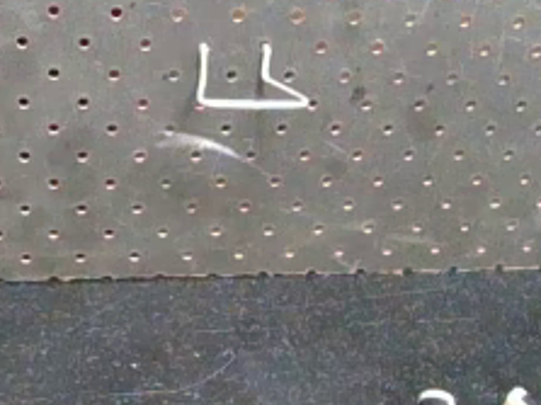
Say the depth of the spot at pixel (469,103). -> 38.7 cm.
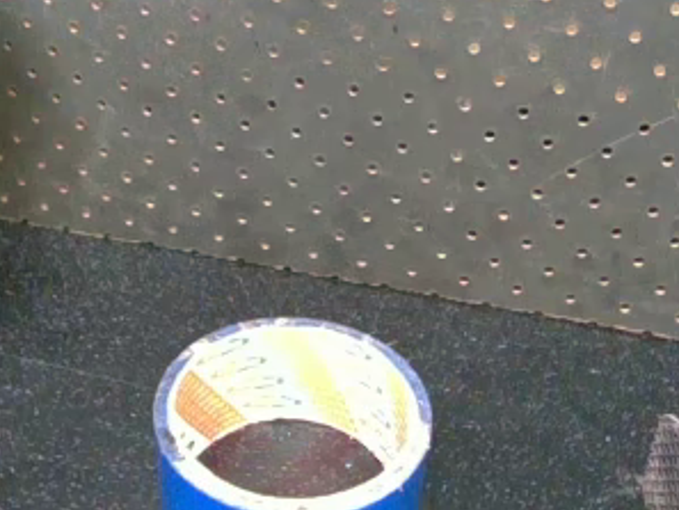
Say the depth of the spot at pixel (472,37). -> 32.4 cm.
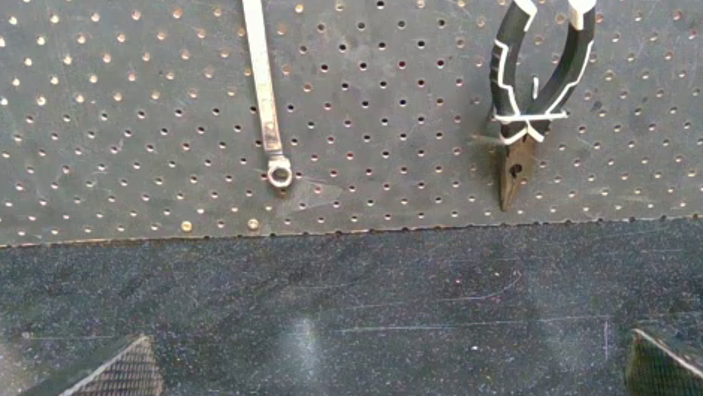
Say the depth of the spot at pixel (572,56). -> 27.3 cm.
